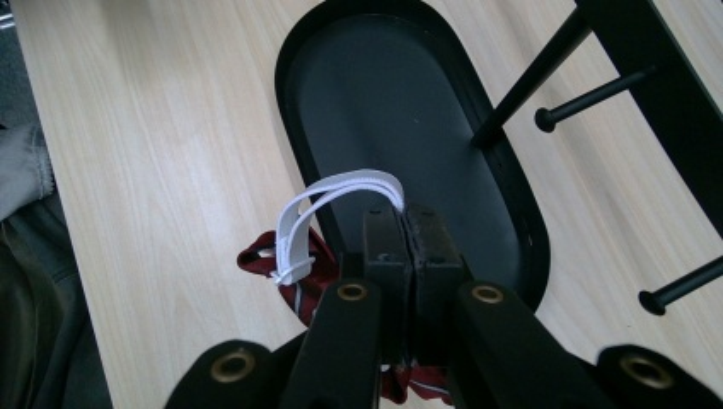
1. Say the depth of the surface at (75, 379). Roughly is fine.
roughly 36 cm
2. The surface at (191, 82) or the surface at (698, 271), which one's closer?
the surface at (698, 271)
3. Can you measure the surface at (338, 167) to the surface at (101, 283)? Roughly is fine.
roughly 21 cm
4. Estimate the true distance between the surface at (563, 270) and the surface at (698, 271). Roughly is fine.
roughly 19 cm
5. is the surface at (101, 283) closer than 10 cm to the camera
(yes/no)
no
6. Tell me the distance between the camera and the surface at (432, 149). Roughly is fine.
roughly 31 cm
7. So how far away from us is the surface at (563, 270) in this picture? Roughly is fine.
roughly 29 cm
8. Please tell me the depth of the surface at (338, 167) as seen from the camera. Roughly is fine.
roughly 31 cm
